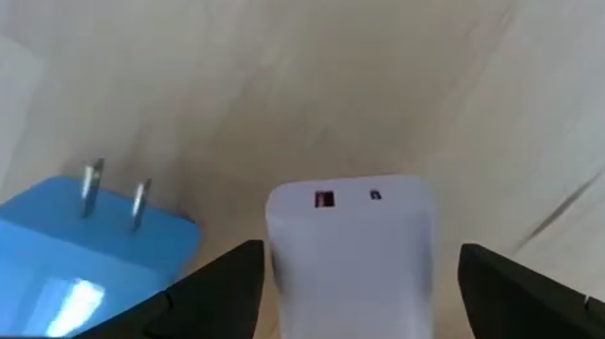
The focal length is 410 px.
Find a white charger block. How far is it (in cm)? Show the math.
Position in the image: (350, 266)
Endpoints: (274, 275), (432, 265)
Size in pixels = √((432 - 274)² + (275 - 265)²) = 158 px
Actual size ≈ 3.9 cm
Depth = focal length · actual size / size in pixels = 410 · 3.9 / 158 = 10.1 cm
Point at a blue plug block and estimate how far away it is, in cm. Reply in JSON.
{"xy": [82, 260], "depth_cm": 9.7}
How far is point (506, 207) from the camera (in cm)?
12.3
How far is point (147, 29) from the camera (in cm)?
10.3
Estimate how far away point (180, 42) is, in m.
0.10
